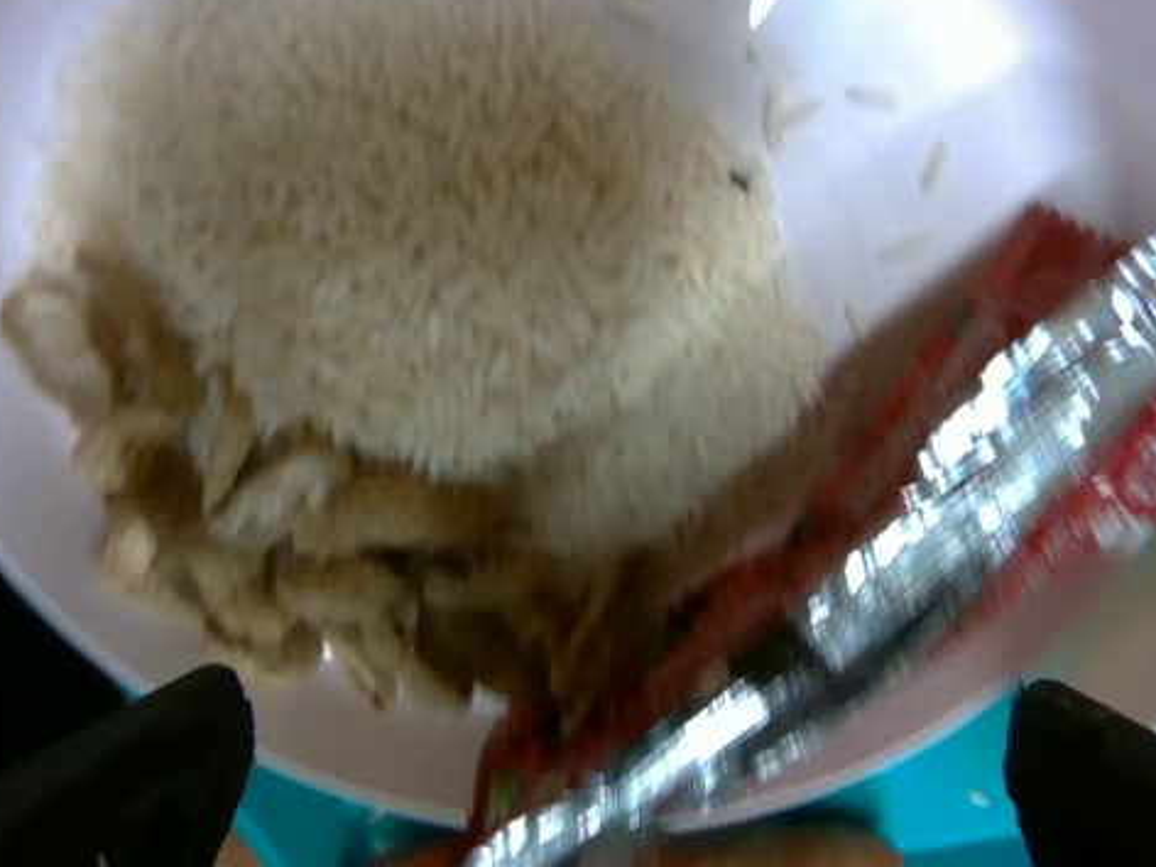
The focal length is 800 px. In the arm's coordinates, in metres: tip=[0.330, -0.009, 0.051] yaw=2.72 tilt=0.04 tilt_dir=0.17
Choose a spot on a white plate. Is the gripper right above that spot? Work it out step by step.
White plate: pixel (1061, 79)
Going straight down, the gripper lands at: (636, 495)
Offset right in the picture ≈ 0.054 m
Offset up in the picture ≈ 0.067 m
Picture right, in the arm's axes = (cos(yaw), sin(yaw)) = (cos(2.72), sin(2.72)) = (-0.912, 0.409)
Picture up, in the arm's axes = (-sin(yaw), cos(yaw)) = (-0.409, -0.912)
Move = offset right * picture right + offset up * picture up = 0.054 * (-0.912, 0.409) + 0.067 * (-0.409, -0.912) = (-0.077, -0.039) m
Target = tip + move = (0.330, -0.009) + (-0.077, -0.039) = (0.253, -0.048) m
Distance to move = sqrt((-0.077)^2 + (-0.039)^2) = 0.086 m
Lined up (within 0.02 m)? 0.086 >= 0.02, so no
